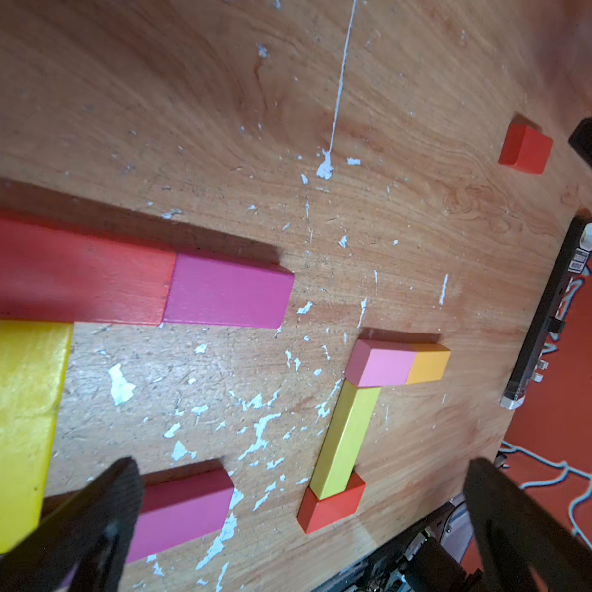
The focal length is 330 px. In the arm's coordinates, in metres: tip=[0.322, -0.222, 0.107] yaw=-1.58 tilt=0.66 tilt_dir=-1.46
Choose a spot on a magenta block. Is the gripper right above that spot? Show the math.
Magenta block: pixel (224, 290)
Going straight down, the gripper lands at: (189, 339)
Error right in the picture ≈ 0.014 m
Error up in the picture ≈ 0.026 m
Picture right, in the arm's axes = (cos(yaw), sin(yaw)) = (cos(-1.58), sin(-1.58)) = (-0.009, -1.000)
Picture up, in the arm's axes = (-sin(yaw), cos(yaw)) = (1.000, -0.009)
Move = error right * picture right + error up * picture up = 0.014 * (-0.009, -1.000) + 0.026 * (1.000, -0.009) = (0.026, -0.014) m
Target = tip + move = (0.322, -0.222) + (0.026, -0.014) = (0.348, -0.236) m
Length of the move = sqrt(0.026^2 + (-0.014)^2) = 0.030 m
Lined up (within 0.02 m)? 0.030 >= 0.02, so no
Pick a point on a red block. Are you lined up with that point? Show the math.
Red block: pixel (34, 268)
Going straight down, the gripper lands at: (189, 339)
Error right in the picture ≈ -0.048 m
Error up in the picture ≈ 0.049 m
Picture right, in the arm's axes = (cos(yaw), sin(yaw)) = (cos(-1.58), sin(-1.58)) = (-0.009, -1.000)
Picture up, in the arm's axes = (-sin(yaw), cos(yaw)) = (1.000, -0.009)
Move = error right * picture right + error up * picture up = -0.048 * (-0.009, -1.000) + 0.049 * (1.000, -0.009) = (0.049, 0.048) m
Target = tip + move = (0.322, -0.222) + (0.049, 0.048) = (0.371, -0.174) m
Length of the move = sqrt(0.049^2 + 0.048^2) = 0.069 m
Lined up (within 0.02 m)? 0.069 >= 0.02, so no
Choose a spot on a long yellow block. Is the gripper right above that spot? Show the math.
Long yellow block: pixel (11, 356)
Going straight down, the gripper lands at: (189, 339)
Error right in the picture ≈ -0.060 m
Error up in the picture ≈ 0.022 m (as if seen from straight overhead; perspective puts the point's pixel below the landing spot)
Picture right, in the arm's axes = (cos(yaw), sin(yaw)) = (cos(-1.58), sin(-1.58)) = (-0.009, -1.000)
Picture up, in the arm's axes = (-sin(yaw), cos(yaw)) = (1.000, -0.009)
Move = error right * picture right + error up * picture up = -0.060 * (-0.009, -1.000) + 0.022 * (1.000, -0.009) = (0.023, 0.060) m
Target = tip + move = (0.322, -0.222) + (0.023, 0.060) = (0.345, -0.162) m
Length of the move = sqrt(0.023^2 + 0.060^2) = 0.064 m
Lined up (within 0.02 m)? 0.064 >= 0.02, so no
